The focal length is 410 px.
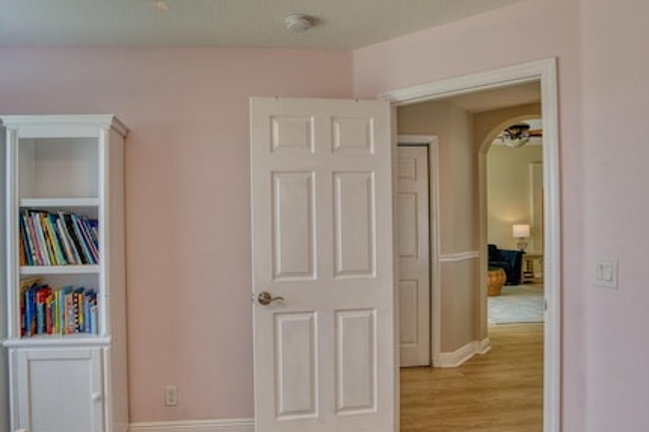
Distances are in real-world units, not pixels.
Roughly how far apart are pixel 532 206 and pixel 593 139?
7.44 metres

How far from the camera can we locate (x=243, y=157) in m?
2.56

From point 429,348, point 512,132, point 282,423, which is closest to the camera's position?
point 282,423

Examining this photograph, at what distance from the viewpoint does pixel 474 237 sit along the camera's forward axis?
4.44 metres

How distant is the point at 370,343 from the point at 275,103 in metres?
1.53

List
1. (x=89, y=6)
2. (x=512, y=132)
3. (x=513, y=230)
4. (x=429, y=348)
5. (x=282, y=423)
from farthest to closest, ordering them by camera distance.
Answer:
(x=513, y=230) > (x=512, y=132) > (x=429, y=348) > (x=282, y=423) > (x=89, y=6)

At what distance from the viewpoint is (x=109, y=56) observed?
2.41m

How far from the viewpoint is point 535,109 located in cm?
443

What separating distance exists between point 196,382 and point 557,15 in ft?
9.18

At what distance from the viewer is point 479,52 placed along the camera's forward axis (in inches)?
91.6

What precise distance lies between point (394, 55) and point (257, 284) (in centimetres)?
161

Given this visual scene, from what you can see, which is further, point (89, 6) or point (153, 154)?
point (153, 154)

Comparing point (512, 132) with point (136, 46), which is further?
point (512, 132)

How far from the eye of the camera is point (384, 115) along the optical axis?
2.51m

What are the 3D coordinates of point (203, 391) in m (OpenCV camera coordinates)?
(-0.78, 1.12, 2.46)

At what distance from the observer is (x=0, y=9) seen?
1898 mm

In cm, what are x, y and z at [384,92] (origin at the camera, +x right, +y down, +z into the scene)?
(35, -76, 260)

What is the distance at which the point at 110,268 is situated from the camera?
83.3 inches

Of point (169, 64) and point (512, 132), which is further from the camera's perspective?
point (512, 132)

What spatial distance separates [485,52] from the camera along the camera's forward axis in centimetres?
231

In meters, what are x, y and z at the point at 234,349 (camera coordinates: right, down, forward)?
(-0.58, 0.85, 2.51)

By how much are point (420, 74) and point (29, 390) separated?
2816 mm

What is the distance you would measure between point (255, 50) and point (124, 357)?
2.08 metres
